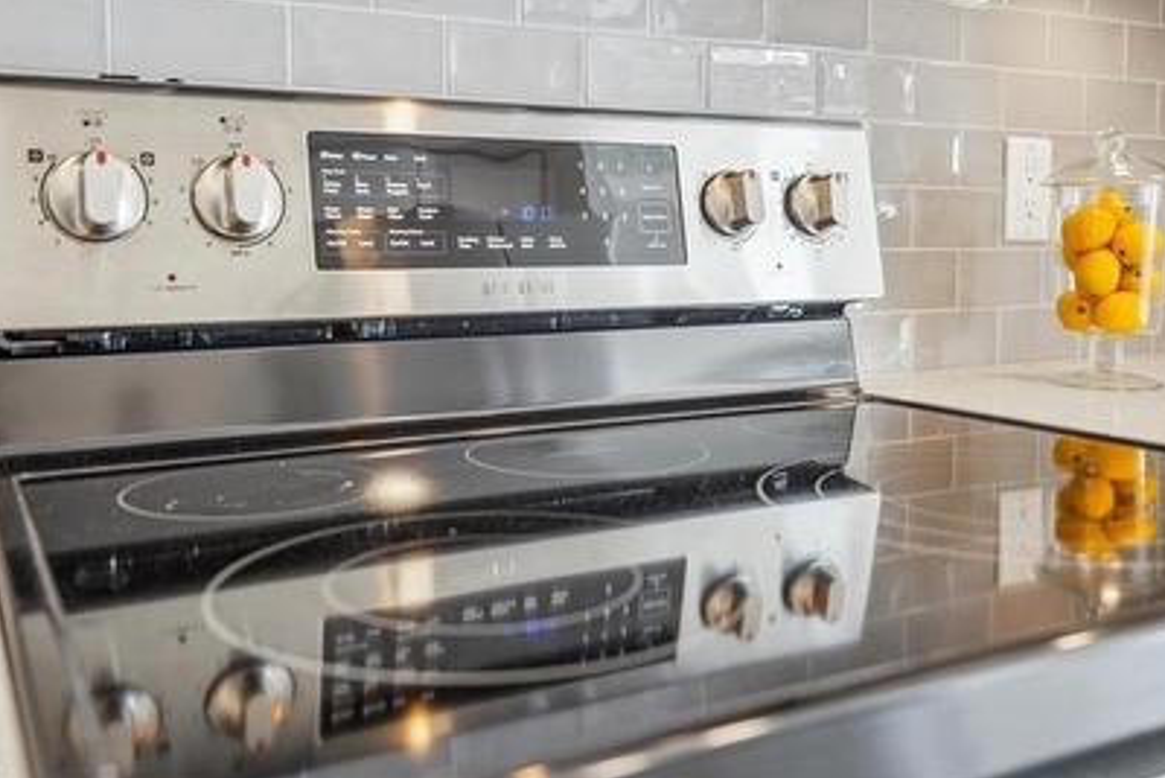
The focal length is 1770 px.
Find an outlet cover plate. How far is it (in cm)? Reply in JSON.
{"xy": [1026, 190], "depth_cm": 178.2}
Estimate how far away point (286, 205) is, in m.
1.293
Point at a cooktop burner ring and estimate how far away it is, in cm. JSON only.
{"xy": [382, 622], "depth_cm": 93.6}
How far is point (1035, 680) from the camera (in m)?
0.887
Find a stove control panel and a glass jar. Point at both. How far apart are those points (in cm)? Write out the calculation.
Stove control panel: at (394, 208), depth ≈ 133.3 cm
Glass jar: at (1111, 257), depth ≈ 164.3 cm
Difference across the image ≈ 63.3 cm
Depth difference = 164.3 − 133.3 = 31.0 cm
Straight-line distance = √(difference across the image² + depth difference²) = √(63.3² + 31.0²) = 70.5 cm
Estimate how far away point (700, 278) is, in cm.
144.3
